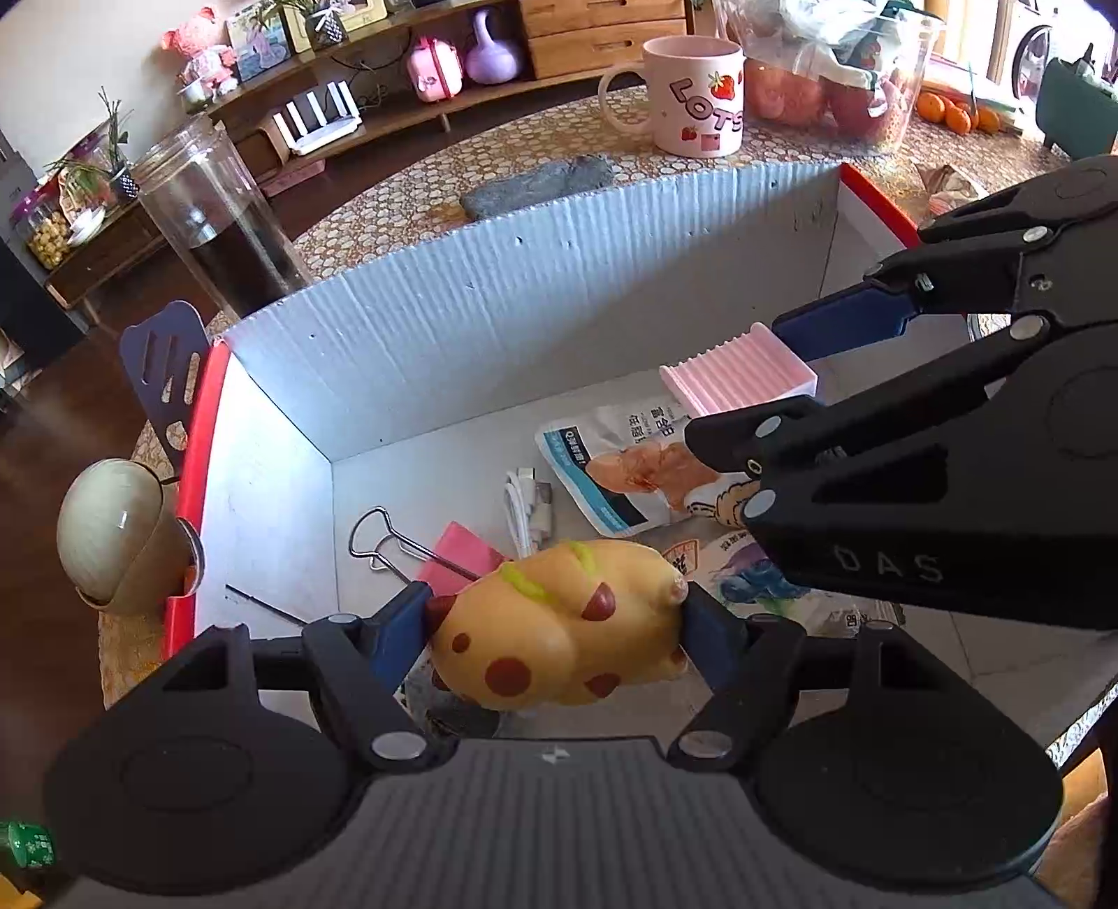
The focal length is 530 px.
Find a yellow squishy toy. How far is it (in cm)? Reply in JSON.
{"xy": [560, 629], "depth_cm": 12.0}
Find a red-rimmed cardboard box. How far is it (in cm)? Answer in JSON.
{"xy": [489, 307], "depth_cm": 20.8}
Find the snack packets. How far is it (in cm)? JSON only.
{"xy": [615, 461], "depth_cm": 22.4}
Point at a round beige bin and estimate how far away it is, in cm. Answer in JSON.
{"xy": [111, 531], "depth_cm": 19.7}
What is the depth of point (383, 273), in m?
0.183
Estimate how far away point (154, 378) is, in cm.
19.4
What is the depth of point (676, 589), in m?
0.126
